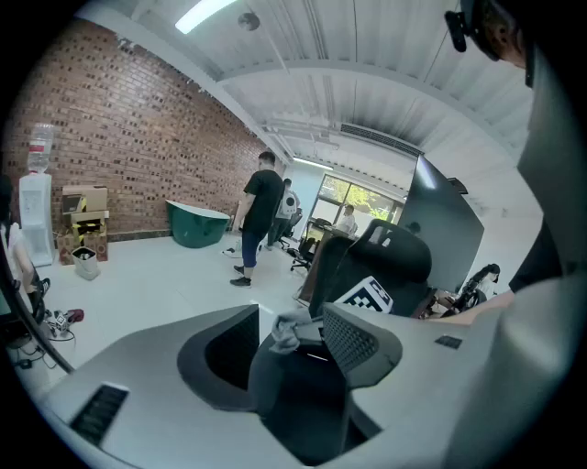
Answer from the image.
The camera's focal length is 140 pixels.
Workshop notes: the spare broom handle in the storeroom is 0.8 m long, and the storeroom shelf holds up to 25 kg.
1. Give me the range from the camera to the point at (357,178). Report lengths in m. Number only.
3.76
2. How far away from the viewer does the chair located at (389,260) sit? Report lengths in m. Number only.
0.41
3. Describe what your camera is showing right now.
A fisheye view of a bright indoor workspace with several people, office chairs, a large dark screen and a gripper in the foreground.
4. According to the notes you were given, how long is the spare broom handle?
The spare broom handle is 0.8 m long.
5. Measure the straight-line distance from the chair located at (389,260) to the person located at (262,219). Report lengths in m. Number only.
1.22
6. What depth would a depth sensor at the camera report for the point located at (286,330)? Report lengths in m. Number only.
0.28
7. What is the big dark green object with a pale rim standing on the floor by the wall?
It is a bathtub.
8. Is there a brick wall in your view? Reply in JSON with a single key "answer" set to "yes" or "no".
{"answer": "yes"}
